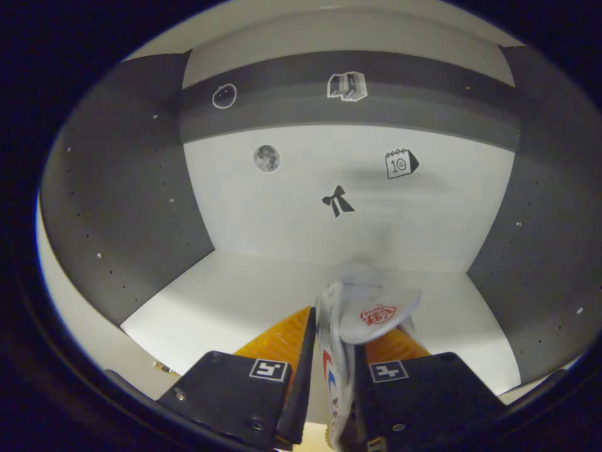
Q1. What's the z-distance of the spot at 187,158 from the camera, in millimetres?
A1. The camera is 286 millimetres from the spot at 187,158.

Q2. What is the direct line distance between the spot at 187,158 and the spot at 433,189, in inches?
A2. roughly 15.0 inches

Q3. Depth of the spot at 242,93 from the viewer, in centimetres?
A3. Looks like 20.4 centimetres.

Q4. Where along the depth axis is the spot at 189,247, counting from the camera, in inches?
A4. About 12.8 inches.

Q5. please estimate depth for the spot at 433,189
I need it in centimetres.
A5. It's roughly 20.7 centimetres from the lens.

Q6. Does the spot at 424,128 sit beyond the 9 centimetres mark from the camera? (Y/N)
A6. Y.

